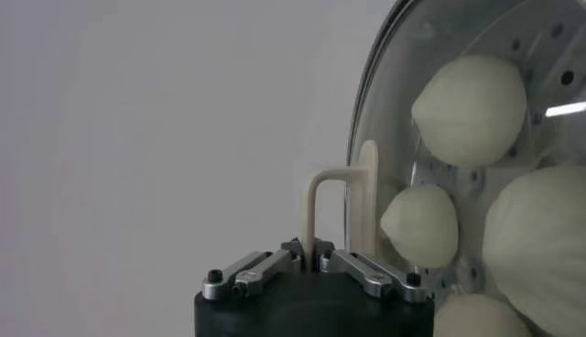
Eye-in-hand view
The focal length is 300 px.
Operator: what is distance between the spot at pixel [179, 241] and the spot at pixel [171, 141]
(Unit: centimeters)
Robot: 16.8 centimetres
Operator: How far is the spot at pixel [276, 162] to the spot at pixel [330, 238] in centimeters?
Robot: 16.3 centimetres
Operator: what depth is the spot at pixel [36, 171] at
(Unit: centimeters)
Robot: 48.1 centimetres
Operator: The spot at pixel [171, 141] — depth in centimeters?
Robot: 50.0 centimetres
